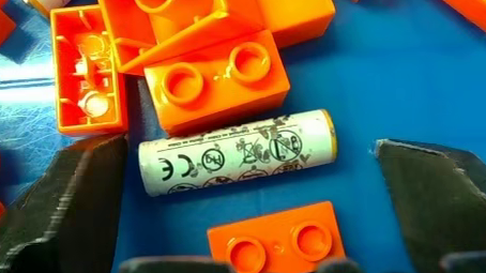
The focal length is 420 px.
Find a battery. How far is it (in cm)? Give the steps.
Location: (237, 152)
Endpoints: (140, 171), (334, 135)
Size in pixels = sqrt((334 - 140)**2 + (171 - 135)**2) = 197 px
Real size ~ 4.5 cm
Depth = focal length * real size / size in pixels = 420 * 4.5 / 197 = 9.6 cm
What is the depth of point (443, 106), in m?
0.111
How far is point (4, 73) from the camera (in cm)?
10.9
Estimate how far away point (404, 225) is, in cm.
9.5
